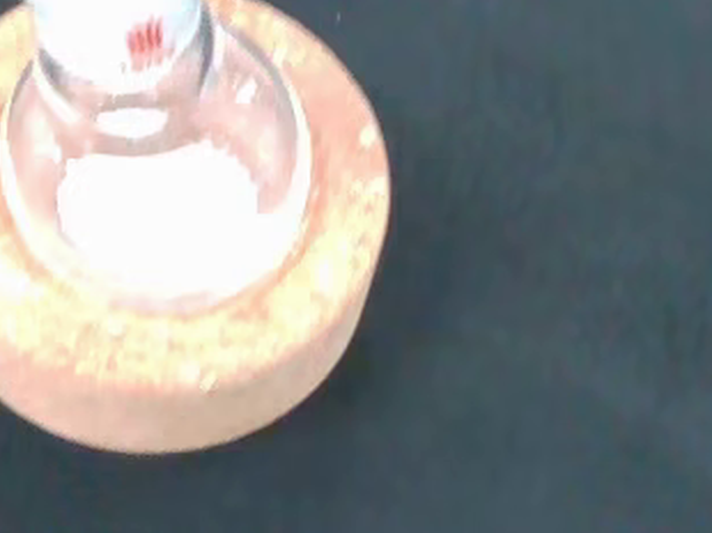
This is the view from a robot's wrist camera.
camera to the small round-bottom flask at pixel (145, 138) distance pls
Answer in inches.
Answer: I'd say 8.6 in.
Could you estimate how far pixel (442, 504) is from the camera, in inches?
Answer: Around 9.9 in.
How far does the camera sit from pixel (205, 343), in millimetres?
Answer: Depth: 230 mm.
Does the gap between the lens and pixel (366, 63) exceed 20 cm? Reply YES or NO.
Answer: YES.
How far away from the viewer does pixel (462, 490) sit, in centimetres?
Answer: 25.4 cm or so.
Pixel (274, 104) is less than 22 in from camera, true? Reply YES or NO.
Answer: YES.
